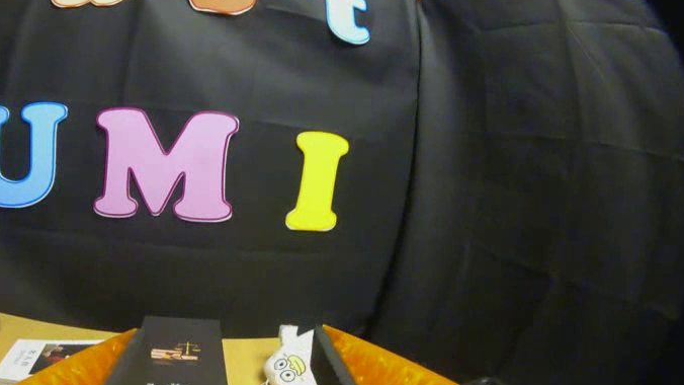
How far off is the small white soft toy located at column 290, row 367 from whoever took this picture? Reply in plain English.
In camera coordinates, the small white soft toy located at column 290, row 367 has a depth of 21.8 inches.

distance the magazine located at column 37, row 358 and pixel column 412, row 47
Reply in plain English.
As the crow flies, the magazine located at column 37, row 358 to pixel column 412, row 47 is 58.7 inches.

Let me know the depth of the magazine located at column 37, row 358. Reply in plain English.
The distance from the camera to the magazine located at column 37, row 358 is 13.8 inches.

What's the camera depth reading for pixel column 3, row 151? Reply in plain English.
Judging by eye, pixel column 3, row 151 is 19.7 inches from the camera.

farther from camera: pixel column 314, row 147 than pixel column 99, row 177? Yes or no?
yes

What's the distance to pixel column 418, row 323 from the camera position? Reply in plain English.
The distance between the lens and pixel column 418, row 323 is 41.8 inches.

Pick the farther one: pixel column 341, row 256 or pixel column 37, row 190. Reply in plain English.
When pixel column 341, row 256 and pixel column 37, row 190 are compared by camera distance, the farther is pixel column 341, row 256.

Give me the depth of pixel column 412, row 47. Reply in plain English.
The distance from the camera to pixel column 412, row 47 is 43.6 inches.

